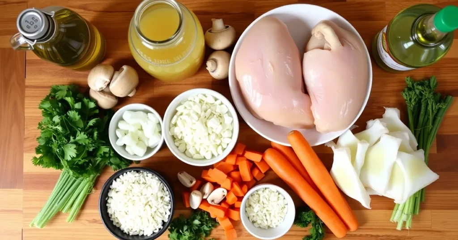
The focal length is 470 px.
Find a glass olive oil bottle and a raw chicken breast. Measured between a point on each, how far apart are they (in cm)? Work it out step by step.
Glass olive oil bottle: pixel (59, 37), depth ≈ 75.8 cm
Raw chicken breast: pixel (272, 75), depth ≈ 74.6 cm
Difference across the image ≈ 35.0 cm
Depth difference = 75.8 - 74.6 = 1.2 cm
Distance = √(difference across the image² + depth difference²) = √(35.0² + 1.2²) = 35.0 cm
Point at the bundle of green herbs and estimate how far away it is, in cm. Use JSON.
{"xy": [422, 131], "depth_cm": 84.8}
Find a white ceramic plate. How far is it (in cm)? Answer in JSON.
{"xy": [300, 36], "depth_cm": 83.7}
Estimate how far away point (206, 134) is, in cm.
80.7
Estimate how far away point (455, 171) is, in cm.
86.3
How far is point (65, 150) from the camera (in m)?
0.79
